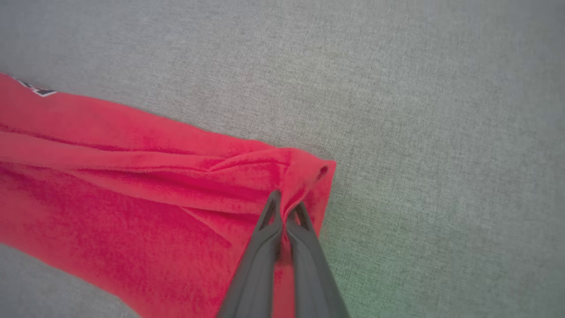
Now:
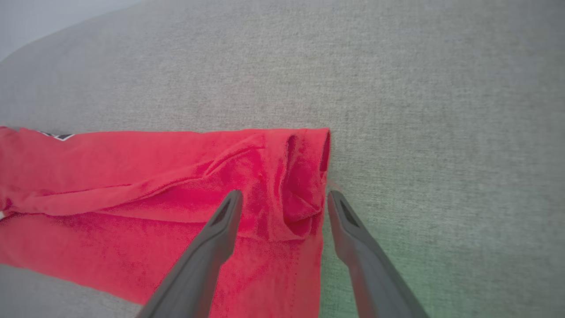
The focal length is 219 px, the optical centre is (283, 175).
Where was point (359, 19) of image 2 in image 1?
[383, 51]
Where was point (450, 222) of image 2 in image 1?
[422, 273]
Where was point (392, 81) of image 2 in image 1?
[401, 127]
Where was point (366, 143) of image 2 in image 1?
[365, 183]
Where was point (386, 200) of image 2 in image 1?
[372, 242]
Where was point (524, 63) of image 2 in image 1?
[518, 141]
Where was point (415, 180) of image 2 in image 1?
[402, 228]
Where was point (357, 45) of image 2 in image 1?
[377, 79]
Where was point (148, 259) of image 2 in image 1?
[126, 251]
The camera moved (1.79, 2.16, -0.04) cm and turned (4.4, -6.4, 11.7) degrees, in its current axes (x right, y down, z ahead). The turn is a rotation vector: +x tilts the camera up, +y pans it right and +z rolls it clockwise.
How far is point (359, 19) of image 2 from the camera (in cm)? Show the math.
In image 1: (383, 51)
Lens distortion: small
Without the rotation = (383, 51) rotated by (-4.4, 6.4, -11.7) degrees = (382, 47)
Disparity in y = 47 − 19 = 28 px
Pixels from centre = 47 − 175 = -128 px
Depth = (focal length × move down − pixels from centre × move ahead) / disparity = (219 × 2.16 − (-128) × (-0.04)) / 28 = (473.04 − 5.12) / 28 = 467.92 / 28 = 16.7 cm
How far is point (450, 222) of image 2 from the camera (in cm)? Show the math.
In image 1: (422, 273)
Lens distortion: small
Without the rotation = (422, 273) rotated by (-4.4, 6.4, -11.7) degrees = (487, 267)
Disparity in y = 267 − 222 = 45 px
Pixels from centre = 267 − 175 = 92 px
Depth = (focal length × move down − pixels from centre × move ahead) / disparity = (219 × 2.16 − 92 × (-0.04)) / 45 = (473.04 − (-3.68)) / 45 = 476.72 / 45 = 10.6 cm
